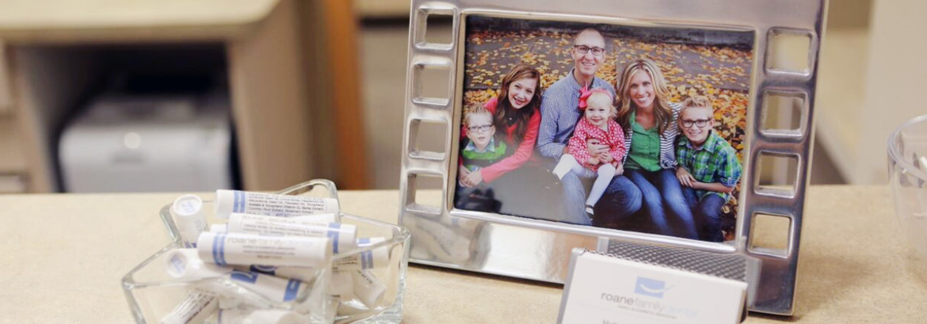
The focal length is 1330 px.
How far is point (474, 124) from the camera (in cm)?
78.9
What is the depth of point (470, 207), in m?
0.80
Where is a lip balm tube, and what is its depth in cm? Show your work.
Pixel: (263, 250)
Opposite edges: (196, 247), (331, 253)
Size in the image = √((331 − 196)² + (253 − 247)²) = 135 px
Real size ≈ 7.0 cm
Depth = focal length × real size ÷ size in the image = 1330 × 7.0 ÷ 135 = 69.0 cm
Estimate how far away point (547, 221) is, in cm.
78.5
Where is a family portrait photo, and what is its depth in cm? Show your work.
Pixel: (604, 123)
Opposite edges: (463, 112), (743, 137)
Size in the image = √((743 − 463)² + (137 − 112)²) = 281 px
Real size ≈ 16.1 cm
Depth = focal length × real size ÷ size in the image = 1330 × 16.1 ÷ 281 = 76.2 cm
